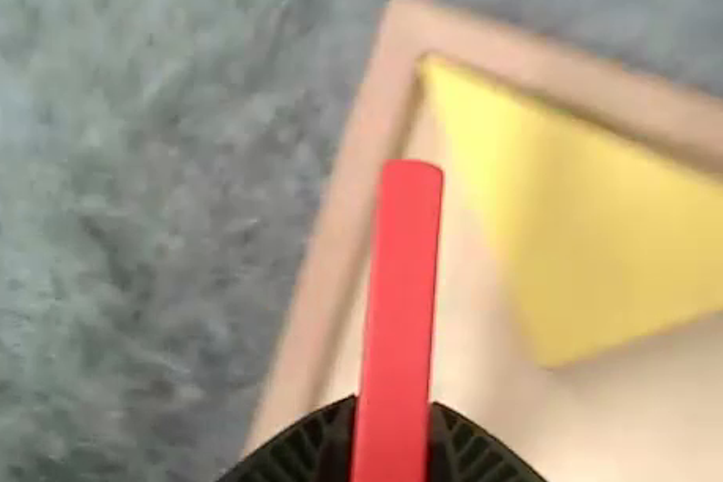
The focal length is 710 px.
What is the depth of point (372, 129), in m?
0.153
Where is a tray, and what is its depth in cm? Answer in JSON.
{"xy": [329, 240], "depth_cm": 16.0}
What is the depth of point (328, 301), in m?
0.163
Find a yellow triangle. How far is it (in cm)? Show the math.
Position in the image: (610, 240)
Edge pixels: (564, 362), (652, 151)
Span in the image = √((652 − 564)² + (362 − 151)²) = 229 px
Actual span ≈ 4.7 cm
Depth = focal length × actual span / span in the image = 710 × 4.7 / 229 = 14.6 cm
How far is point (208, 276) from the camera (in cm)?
17.0
